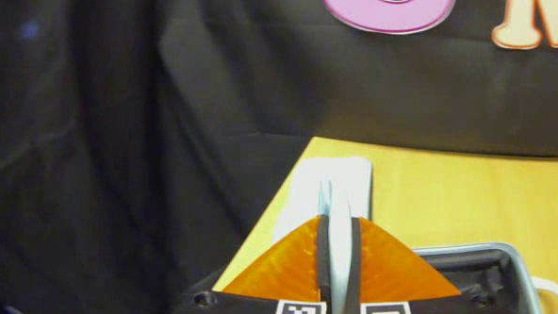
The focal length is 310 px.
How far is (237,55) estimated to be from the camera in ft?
2.385

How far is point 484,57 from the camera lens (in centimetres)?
50.2

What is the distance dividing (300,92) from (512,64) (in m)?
0.520

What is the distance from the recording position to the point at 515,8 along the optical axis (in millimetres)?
399

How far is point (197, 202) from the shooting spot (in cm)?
92.7

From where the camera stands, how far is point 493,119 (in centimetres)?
59.2

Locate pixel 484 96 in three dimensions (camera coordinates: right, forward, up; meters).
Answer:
(0.468, 0.563, 0.140)

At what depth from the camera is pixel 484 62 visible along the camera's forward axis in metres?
0.508

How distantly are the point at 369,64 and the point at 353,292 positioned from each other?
625 millimetres

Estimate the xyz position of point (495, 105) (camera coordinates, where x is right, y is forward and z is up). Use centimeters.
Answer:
(50.3, 56.5, 11.7)

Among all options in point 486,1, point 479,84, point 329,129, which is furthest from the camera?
point 329,129

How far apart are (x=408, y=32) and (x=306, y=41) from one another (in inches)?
9.02

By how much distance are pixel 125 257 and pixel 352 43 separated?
33.69 inches

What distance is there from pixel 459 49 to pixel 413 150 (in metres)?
0.292

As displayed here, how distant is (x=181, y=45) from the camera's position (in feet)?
2.327

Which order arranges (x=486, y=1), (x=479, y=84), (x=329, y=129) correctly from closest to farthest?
(x=486, y=1) < (x=479, y=84) < (x=329, y=129)

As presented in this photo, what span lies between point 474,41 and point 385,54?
0.202 metres

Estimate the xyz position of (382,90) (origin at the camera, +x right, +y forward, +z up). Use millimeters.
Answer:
(237, 648, 170)

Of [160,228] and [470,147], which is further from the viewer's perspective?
[160,228]

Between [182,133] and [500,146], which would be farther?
[182,133]

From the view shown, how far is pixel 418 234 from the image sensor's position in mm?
462

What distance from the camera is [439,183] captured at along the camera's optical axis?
1.824ft

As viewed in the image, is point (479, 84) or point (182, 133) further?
point (182, 133)
